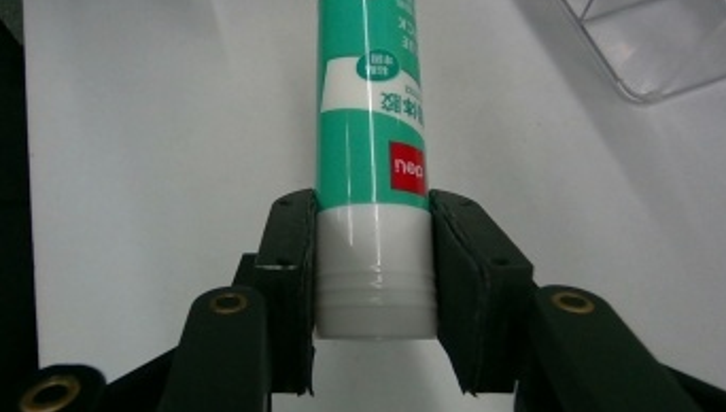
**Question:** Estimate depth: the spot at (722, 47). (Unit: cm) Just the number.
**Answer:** 18.8

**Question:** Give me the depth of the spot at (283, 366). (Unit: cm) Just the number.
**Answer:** 7.2

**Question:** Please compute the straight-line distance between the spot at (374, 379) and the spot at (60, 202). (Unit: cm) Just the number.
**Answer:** 14.4

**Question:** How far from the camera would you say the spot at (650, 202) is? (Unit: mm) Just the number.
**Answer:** 169

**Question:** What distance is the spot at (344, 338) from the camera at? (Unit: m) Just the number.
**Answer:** 0.078

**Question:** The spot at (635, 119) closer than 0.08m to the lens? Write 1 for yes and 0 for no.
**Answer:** 0

